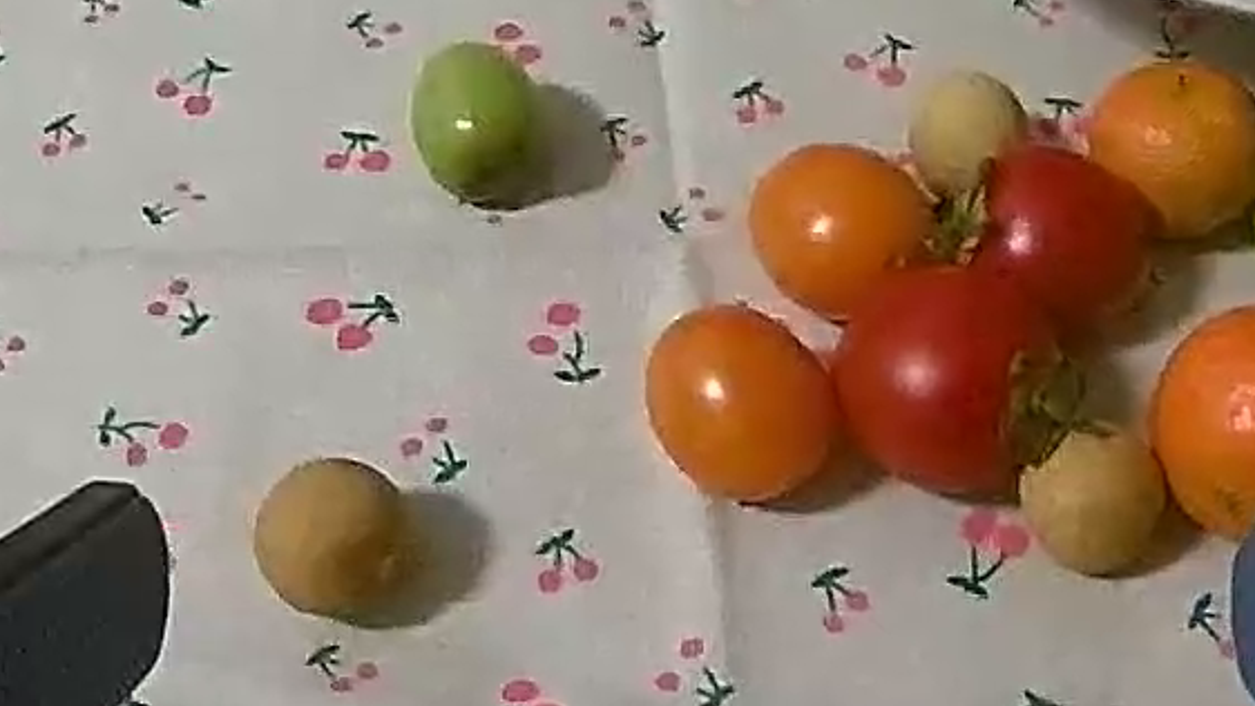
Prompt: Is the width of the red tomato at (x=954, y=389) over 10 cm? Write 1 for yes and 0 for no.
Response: 0

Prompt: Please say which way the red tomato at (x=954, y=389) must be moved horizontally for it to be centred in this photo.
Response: Left.

